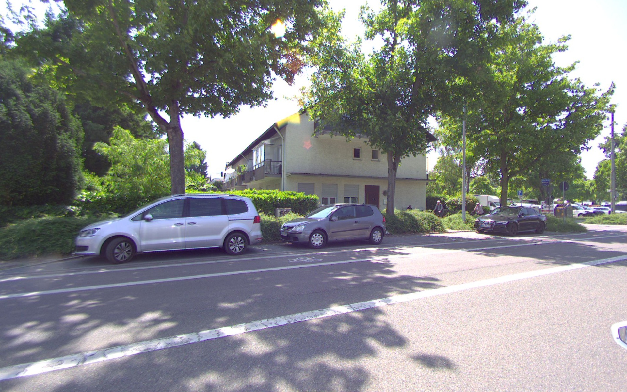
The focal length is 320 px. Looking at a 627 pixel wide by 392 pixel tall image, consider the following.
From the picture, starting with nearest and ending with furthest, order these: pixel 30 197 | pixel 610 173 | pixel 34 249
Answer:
pixel 34 249, pixel 30 197, pixel 610 173

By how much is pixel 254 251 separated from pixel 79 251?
4.27 m

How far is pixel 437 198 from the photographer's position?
26810 mm

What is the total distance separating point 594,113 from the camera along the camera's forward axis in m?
19.9

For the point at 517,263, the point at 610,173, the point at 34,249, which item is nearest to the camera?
the point at 517,263

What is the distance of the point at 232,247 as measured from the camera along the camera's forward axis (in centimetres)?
922

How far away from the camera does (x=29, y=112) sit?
1173cm

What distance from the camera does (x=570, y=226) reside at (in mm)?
19954

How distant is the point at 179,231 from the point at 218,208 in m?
1.16

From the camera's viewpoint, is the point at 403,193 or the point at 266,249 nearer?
the point at 266,249

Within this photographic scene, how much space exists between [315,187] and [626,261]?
56.2ft

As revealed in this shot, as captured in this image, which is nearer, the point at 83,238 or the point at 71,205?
the point at 83,238

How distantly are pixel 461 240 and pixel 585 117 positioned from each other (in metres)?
14.3

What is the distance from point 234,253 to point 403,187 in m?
19.3

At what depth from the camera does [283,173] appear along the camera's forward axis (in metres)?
22.2

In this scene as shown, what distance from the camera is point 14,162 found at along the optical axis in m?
11.4

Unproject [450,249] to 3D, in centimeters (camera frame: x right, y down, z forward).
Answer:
(419, 153, 1003)

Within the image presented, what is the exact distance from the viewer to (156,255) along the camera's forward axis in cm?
867

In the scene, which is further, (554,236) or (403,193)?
(403,193)

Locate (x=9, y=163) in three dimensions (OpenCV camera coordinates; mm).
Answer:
(-10739, -1172, 11270)

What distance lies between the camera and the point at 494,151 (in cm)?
2281

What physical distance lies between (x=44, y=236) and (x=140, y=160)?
5689mm

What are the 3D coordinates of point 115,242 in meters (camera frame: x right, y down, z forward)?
(-4.88, 1.02, 7.82)
